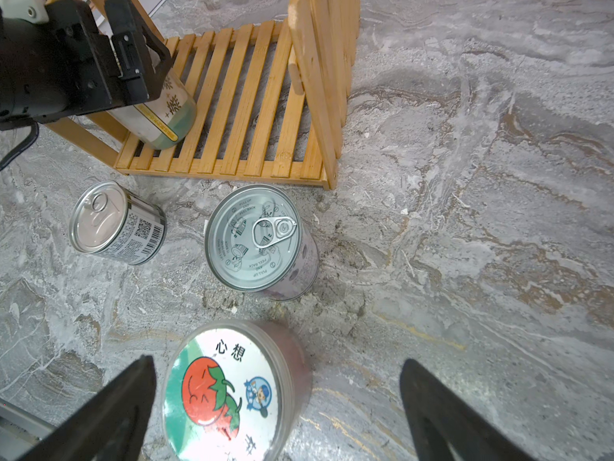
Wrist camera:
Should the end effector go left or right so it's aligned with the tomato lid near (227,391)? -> The answer is left.
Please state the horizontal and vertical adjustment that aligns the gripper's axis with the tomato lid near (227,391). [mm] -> Shift 30mm left and 67mm down.
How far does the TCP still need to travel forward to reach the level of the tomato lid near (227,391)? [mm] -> Looks like 36mm.
